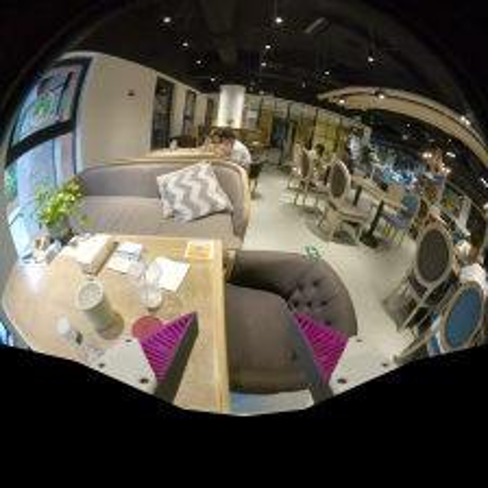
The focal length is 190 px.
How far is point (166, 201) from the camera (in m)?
1.314
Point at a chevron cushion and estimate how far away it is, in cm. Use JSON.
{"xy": [194, 194], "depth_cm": 124.6}
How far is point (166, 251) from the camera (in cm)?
63.4
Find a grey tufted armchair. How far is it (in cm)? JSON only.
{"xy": [262, 288], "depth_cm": 88.0}
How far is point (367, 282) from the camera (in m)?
1.690
